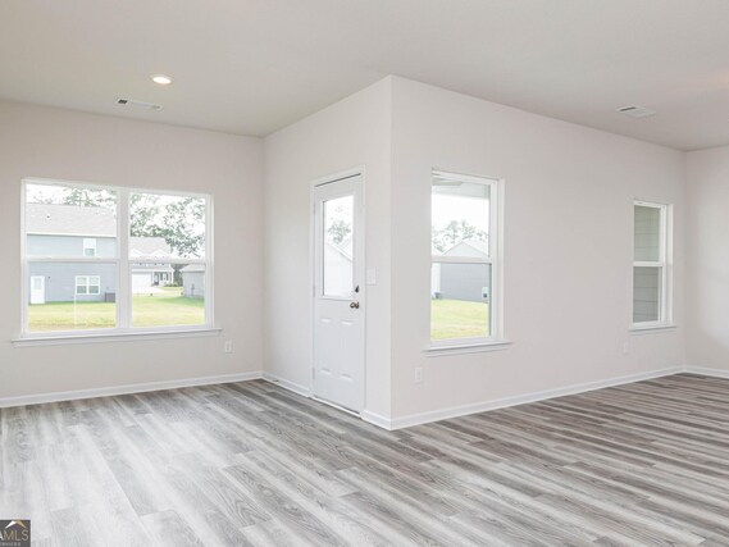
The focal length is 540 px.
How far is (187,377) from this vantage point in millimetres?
5632

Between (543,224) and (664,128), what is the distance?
1824 millimetres

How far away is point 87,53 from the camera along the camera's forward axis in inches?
146

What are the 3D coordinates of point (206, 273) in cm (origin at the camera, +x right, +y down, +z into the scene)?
(-171, 0, 582)

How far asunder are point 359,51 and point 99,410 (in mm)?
3640

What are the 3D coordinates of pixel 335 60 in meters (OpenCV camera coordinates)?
(-0.21, -1.53, 3.85)

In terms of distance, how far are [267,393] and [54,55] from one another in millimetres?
3350

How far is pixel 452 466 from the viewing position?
10.9 ft

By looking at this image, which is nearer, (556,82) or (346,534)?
(346,534)

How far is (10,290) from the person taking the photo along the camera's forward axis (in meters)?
4.75

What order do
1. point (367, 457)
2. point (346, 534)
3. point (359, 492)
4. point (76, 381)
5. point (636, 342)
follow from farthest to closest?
point (636, 342) → point (76, 381) → point (367, 457) → point (359, 492) → point (346, 534)

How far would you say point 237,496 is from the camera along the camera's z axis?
9.43 ft

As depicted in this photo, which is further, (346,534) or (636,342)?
(636,342)

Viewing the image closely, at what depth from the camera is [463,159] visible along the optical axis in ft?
15.0

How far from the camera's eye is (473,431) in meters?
4.08

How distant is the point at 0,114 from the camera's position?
4695 mm

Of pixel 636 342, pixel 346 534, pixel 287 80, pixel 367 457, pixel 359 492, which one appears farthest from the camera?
pixel 636 342

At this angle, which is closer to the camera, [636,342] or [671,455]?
[671,455]

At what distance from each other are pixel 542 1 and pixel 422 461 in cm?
282

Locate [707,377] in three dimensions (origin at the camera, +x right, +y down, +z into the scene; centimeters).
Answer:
(408, 123, 644)

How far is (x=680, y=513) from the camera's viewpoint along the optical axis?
2.72 meters

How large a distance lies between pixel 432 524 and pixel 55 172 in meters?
4.50

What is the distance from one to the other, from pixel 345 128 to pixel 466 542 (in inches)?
134
